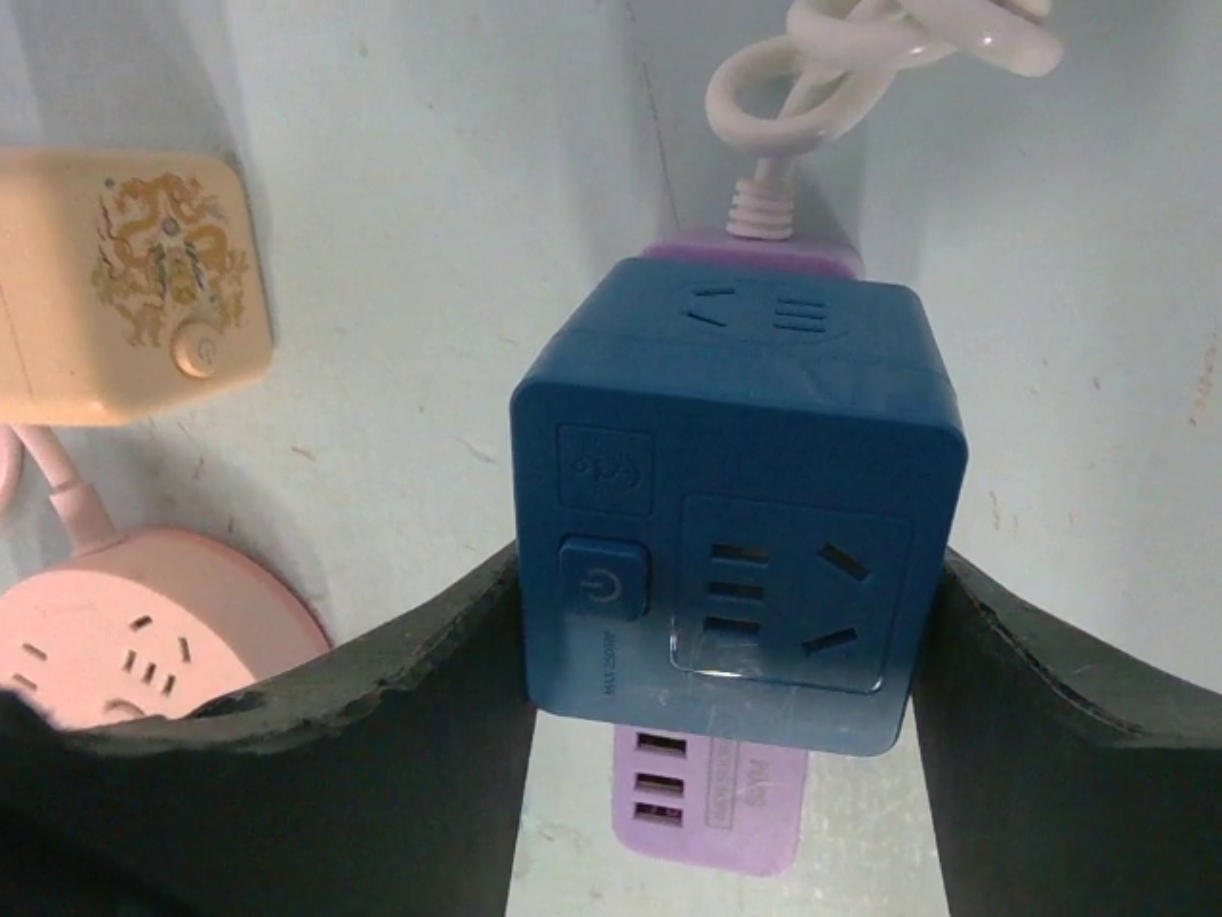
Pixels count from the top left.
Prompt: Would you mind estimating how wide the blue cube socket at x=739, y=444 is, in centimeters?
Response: About 5.8cm, judging by the image.

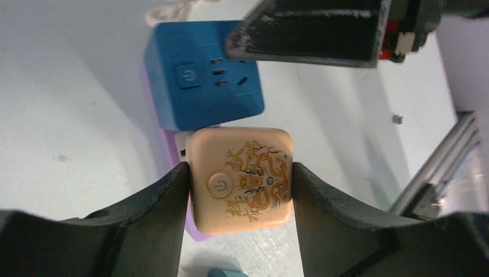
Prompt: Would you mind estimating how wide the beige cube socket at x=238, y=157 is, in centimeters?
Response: About 5.4cm, judging by the image.

